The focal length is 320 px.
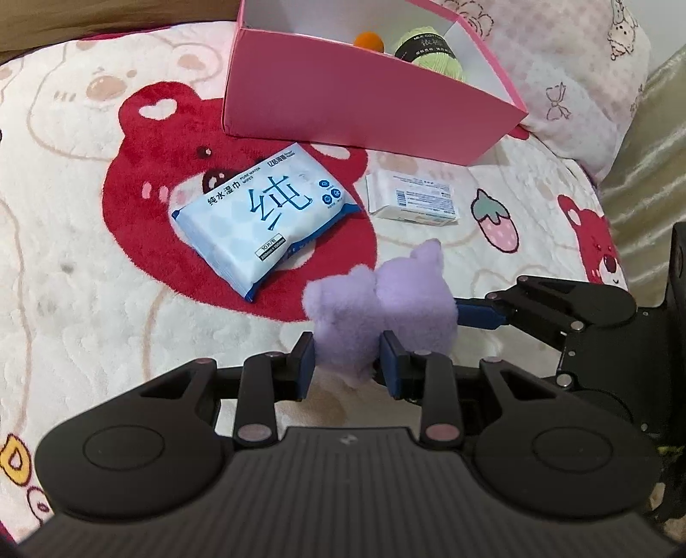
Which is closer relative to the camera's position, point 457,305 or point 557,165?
point 457,305

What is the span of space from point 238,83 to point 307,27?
0.22 metres

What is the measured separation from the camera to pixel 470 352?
252 millimetres

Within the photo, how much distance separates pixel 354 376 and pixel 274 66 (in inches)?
7.91

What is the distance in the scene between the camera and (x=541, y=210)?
0.38 meters

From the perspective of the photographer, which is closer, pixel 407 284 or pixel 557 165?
pixel 407 284

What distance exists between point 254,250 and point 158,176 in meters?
0.10

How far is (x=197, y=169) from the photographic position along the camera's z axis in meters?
0.22

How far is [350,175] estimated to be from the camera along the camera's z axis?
28.2 centimetres

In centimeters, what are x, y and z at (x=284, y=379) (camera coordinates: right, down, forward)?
(-2.0, 3.7, 9.8)

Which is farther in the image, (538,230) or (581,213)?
(581,213)

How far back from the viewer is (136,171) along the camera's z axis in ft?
0.67

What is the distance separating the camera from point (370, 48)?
0.32 metres

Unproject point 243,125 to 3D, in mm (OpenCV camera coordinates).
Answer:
(-85, -115, 236)

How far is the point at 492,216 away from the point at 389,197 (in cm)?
14.6

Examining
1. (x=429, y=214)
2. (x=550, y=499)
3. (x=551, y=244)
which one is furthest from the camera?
(x=551, y=244)

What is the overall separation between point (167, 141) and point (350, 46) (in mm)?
164

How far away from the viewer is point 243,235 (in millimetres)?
201

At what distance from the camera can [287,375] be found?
10.0 centimetres

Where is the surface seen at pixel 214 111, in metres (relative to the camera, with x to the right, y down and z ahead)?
(-0.121, -0.139, 0.250)

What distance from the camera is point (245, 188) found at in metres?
0.22

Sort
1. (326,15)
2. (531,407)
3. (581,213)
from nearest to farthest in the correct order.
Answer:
1. (531,407)
2. (326,15)
3. (581,213)

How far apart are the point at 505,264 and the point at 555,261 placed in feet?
0.36
